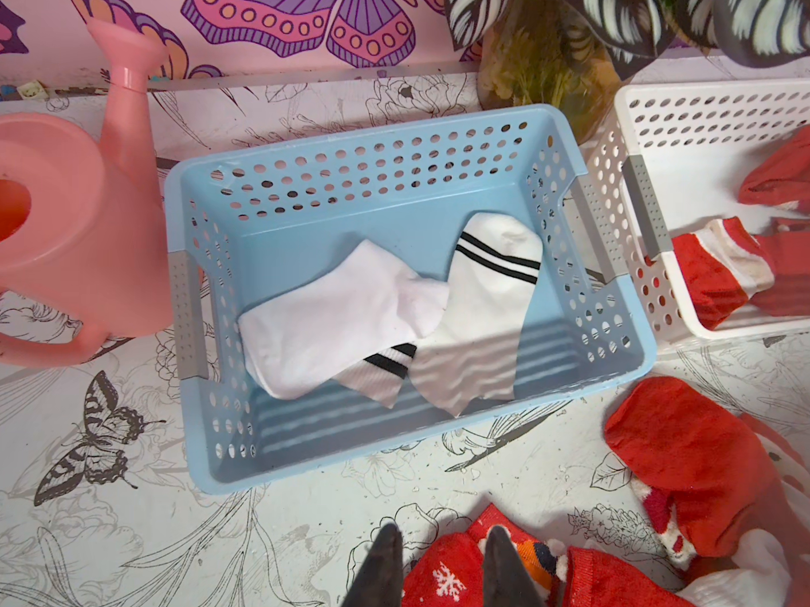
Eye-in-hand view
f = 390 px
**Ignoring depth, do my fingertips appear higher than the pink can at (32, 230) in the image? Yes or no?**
No.

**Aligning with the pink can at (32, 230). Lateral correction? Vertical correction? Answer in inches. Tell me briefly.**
About 8.7 in to the left and 1.5 in up.

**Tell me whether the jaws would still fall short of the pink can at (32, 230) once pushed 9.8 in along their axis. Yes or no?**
no

